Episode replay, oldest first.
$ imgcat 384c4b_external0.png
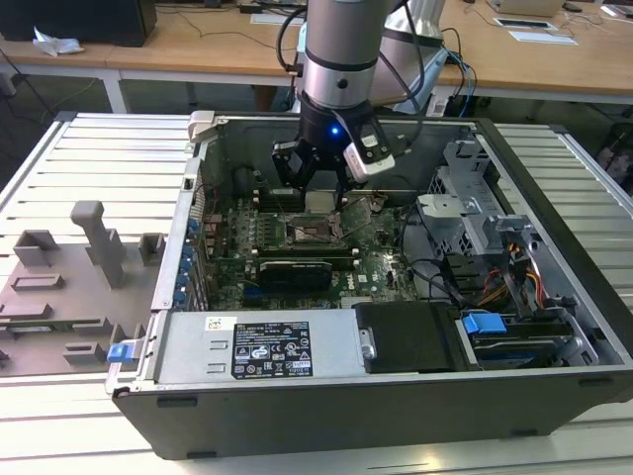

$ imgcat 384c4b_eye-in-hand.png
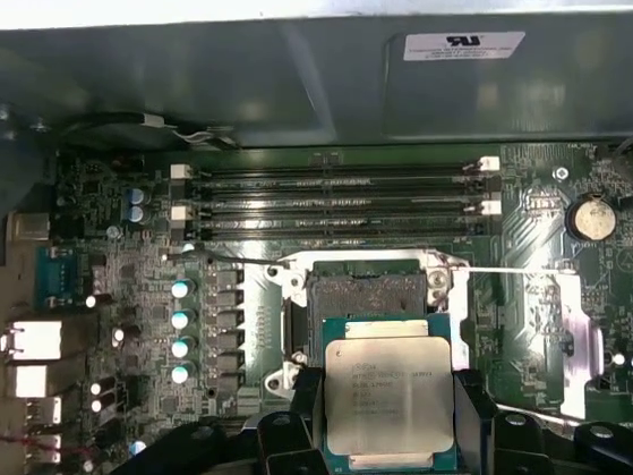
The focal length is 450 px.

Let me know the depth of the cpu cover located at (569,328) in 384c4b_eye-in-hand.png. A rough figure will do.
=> 18 centimeters.
